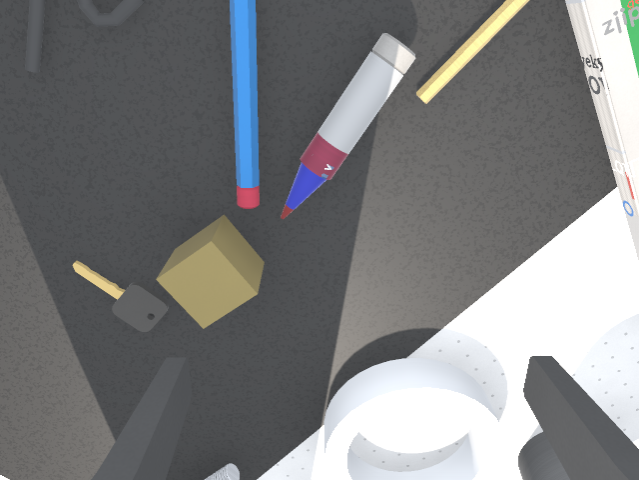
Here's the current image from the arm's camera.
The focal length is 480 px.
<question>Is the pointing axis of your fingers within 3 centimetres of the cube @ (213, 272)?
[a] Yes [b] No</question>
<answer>b</answer>
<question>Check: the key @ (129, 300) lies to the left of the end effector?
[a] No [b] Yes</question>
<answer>b</answer>
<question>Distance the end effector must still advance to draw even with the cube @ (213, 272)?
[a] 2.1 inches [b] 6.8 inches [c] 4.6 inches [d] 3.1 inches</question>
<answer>d</answer>
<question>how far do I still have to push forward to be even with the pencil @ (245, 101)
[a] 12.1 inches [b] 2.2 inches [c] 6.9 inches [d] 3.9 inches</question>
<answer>d</answer>
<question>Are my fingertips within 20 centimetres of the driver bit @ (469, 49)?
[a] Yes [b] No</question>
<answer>a</answer>
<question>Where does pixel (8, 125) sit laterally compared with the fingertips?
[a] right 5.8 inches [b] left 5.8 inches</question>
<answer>b</answer>
